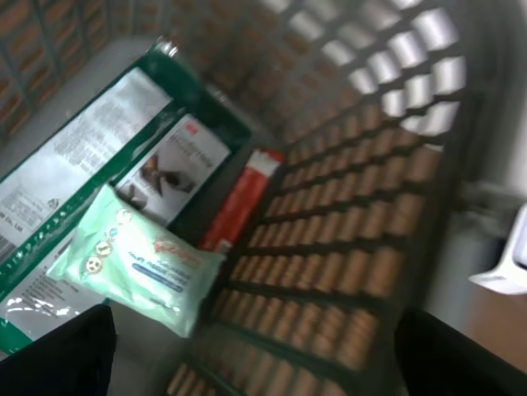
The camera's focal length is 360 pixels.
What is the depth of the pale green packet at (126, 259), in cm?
31.1
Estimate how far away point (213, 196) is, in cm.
36.4
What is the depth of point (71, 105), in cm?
33.3
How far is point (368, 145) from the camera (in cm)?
27.6
